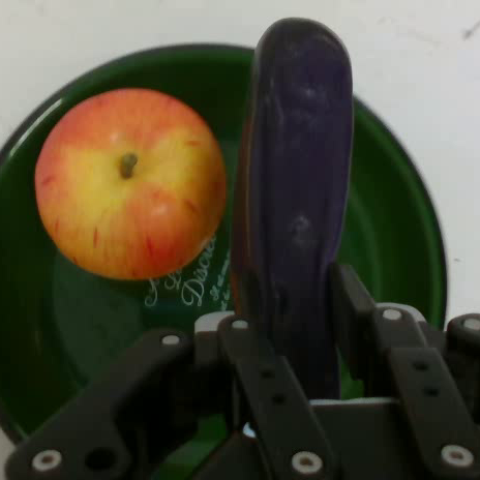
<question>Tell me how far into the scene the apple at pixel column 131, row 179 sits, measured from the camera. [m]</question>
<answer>about 0.248 m</answer>
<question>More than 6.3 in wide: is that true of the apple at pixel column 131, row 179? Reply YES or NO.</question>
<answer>NO</answer>
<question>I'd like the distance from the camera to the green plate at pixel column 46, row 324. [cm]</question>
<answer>about 31.1 cm</answer>
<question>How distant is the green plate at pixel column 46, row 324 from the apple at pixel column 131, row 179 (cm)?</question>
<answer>about 10.4 cm</answer>
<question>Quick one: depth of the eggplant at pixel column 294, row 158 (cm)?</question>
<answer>about 18.9 cm</answer>
